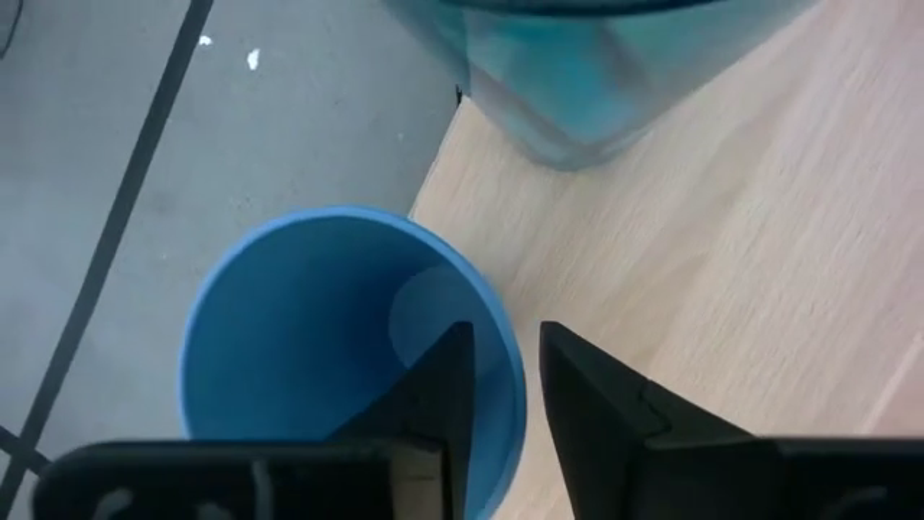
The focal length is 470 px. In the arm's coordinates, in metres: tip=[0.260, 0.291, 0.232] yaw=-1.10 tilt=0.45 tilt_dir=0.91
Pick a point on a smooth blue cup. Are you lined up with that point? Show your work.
Smooth blue cup: pixel (319, 363)
Spot straight below the gripper: (532, 320)
Error right in the picture ≈ -0.065 m
Error up in the picture ≈ -0.012 m
Picture right, in the arm's axes = (cos(yaw), sin(yaw)) = (cos(-1.10), sin(-1.10)) = (0.454, -0.891)
Picture up, in the arm's axes = (-sin(yaw), cos(yaw)) = (0.891, 0.454)
Move = error right × picture right + error up × picture up = -0.065 × (0.454, -0.891) + (-0.012) × (0.891, 0.454) = (-0.040, 0.052) m
Goal = tip + move = (0.260, 0.291) + (-0.040, 0.052) = (0.220, 0.343) m
Distance to move = √((-0.040)² + 0.052²) = 0.066 m
Lined up (within 0.02 m)? 0.066 ≥ 0.02, so no
